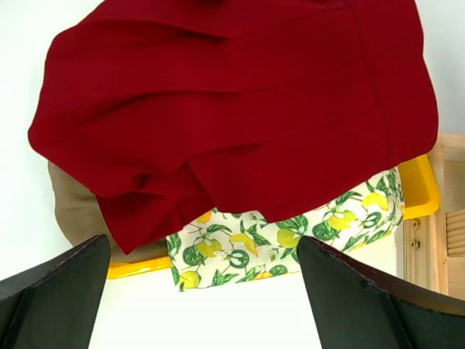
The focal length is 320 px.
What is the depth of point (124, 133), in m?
0.276
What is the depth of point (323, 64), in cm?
24.6
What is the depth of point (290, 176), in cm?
25.3
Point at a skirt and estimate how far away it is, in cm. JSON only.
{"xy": [234, 107], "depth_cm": 25.1}
